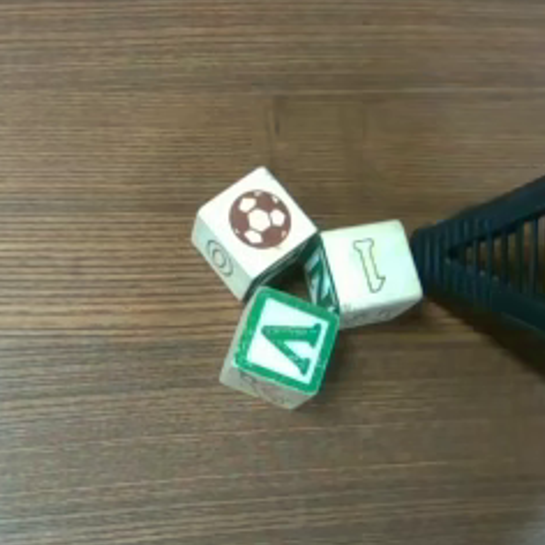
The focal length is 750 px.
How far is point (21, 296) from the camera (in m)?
0.27
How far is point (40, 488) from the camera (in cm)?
25.3
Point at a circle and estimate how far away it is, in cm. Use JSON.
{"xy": [257, 211], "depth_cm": 25.4}
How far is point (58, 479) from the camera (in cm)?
25.5
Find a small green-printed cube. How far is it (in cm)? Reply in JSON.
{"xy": [278, 354], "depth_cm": 24.4}
